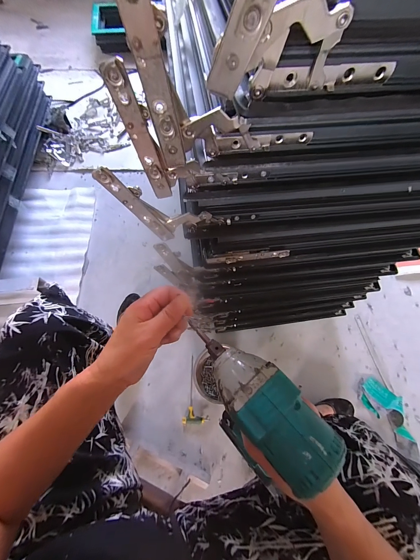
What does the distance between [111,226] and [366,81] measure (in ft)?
3.481

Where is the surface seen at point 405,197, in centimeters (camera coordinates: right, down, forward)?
(29.8, -12.6, 36.0)

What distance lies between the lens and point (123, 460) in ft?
1.442

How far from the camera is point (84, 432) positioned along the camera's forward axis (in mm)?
278

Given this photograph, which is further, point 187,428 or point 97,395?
point 187,428

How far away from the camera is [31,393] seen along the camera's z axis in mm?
344

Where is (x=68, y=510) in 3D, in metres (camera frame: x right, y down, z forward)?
(-0.209, 0.339, 0.348)

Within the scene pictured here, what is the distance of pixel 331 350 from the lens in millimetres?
893

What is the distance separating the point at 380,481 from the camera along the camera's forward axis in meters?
0.305

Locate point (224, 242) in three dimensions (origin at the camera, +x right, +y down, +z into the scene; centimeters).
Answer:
(2.3, -6.2, 38.9)

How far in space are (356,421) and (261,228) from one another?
1.463 ft

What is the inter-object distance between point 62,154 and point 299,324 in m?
1.403

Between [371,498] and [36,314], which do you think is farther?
[36,314]

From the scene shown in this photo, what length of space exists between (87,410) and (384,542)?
1.131 feet

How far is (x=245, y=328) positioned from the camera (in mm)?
864

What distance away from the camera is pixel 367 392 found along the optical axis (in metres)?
0.823

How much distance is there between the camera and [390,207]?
37.5 cm

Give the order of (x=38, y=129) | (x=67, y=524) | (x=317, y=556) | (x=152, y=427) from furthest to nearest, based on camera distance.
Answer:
(x=38, y=129)
(x=152, y=427)
(x=67, y=524)
(x=317, y=556)

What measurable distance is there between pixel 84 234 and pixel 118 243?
6.21 inches

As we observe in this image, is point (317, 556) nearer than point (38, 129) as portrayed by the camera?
Yes

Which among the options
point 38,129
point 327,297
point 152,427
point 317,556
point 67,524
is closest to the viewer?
point 317,556

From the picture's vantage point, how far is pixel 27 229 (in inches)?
40.15

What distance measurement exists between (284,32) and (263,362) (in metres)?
0.237
